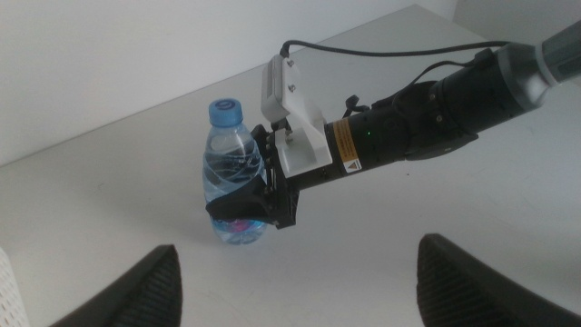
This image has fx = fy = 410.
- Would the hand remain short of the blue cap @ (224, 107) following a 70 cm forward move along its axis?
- no
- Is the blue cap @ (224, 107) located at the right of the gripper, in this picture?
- no
